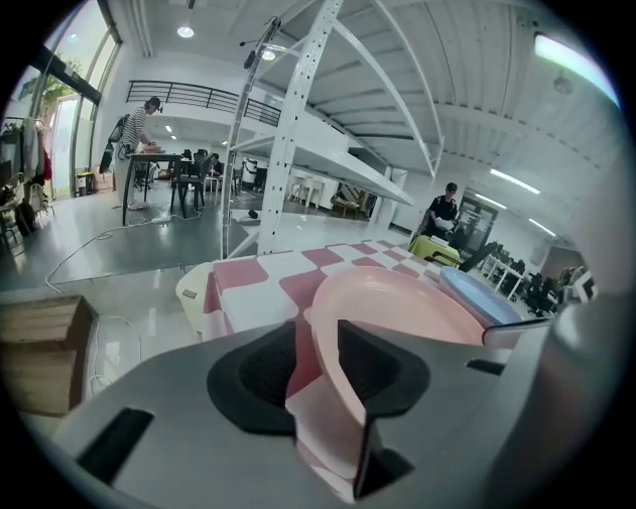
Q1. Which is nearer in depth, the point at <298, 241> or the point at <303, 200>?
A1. point at <298, 241>

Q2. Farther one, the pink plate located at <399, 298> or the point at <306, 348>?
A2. pink plate located at <399, 298>

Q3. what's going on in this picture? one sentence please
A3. a gripper is holding the edge of a pink plate over a table with a checkered cloth, in a big bright indoor space with a few people in the background.

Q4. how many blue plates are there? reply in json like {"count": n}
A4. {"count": 1}

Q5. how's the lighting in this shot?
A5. it's bright, with daylight from the windows on the left and ceiling lights on.

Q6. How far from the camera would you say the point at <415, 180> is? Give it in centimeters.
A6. 434.3

